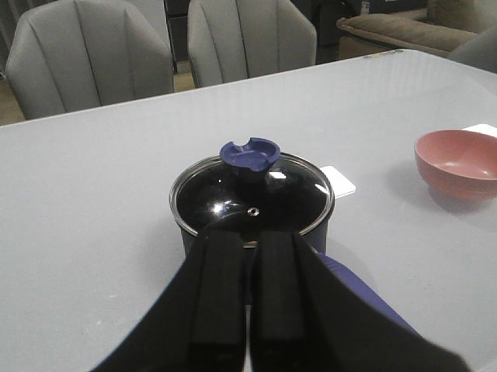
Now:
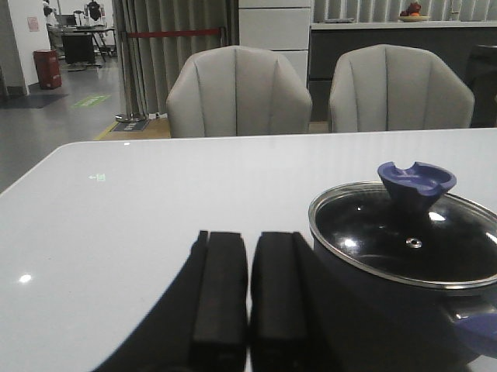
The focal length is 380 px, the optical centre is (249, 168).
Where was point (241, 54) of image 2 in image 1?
[83, 7]
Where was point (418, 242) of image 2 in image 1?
[256, 210]
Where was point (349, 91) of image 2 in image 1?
[206, 37]
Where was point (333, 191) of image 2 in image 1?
[189, 170]
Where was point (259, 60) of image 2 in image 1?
[105, 11]
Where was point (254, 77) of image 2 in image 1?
[103, 31]
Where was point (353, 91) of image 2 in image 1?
[210, 35]
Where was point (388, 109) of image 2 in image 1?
[246, 49]
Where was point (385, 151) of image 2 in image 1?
[245, 100]
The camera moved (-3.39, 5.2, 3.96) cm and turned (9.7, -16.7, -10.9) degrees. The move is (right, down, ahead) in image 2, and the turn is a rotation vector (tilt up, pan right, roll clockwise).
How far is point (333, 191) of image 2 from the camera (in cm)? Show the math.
In image 1: (189, 170)
Lens distortion: small
With the camera's turn undone = (189, 170) rotated by (-9.7, 16.7, 10.9) degrees = (295, 234)
Shift in y = 234 − 191 = 43 px
Pixels from centre = 234 − 168 = 66 px
Depth = (focal length × move down − pixels from centre × move ahead) ÷ shift = (380 × 5.2 − 66 × 3.96) ÷ 43 = (1976 − 261.36) ÷ 43 = 1714.64 ÷ 43 = 39.9 cm
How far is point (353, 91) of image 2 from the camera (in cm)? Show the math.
In image 1: (210, 35)
Lens distortion: small
With the camera's turn undone = (210, 35) rotated by (-9.7, 16.7, 10.9) degrees = (340, 108)
Shift in y = 108 − 91 = 17 px
Pixels from centre = 108 − 168 = -60 px
Depth = (focal length × move down − pixels from centre × move ahead) ÷ shift = (380 × 5.2 − (-60) × 3.96) ÷ 17 = (1976 − (-237.6)) ÷ 17 = 2213.6 ÷ 17 = 130.2 cm
